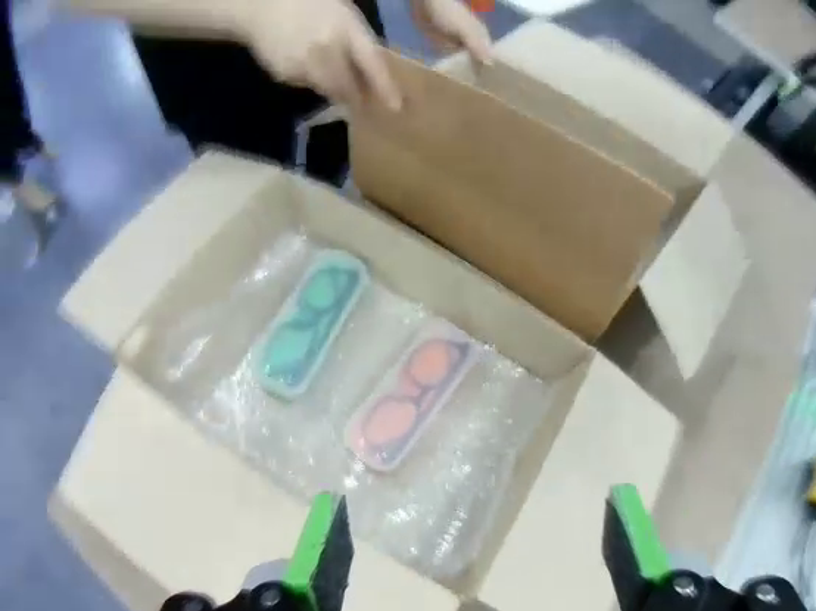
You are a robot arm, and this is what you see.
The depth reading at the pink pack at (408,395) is 536 mm.
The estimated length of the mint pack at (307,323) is 161 mm.
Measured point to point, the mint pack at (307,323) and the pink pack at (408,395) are 125 mm apart.
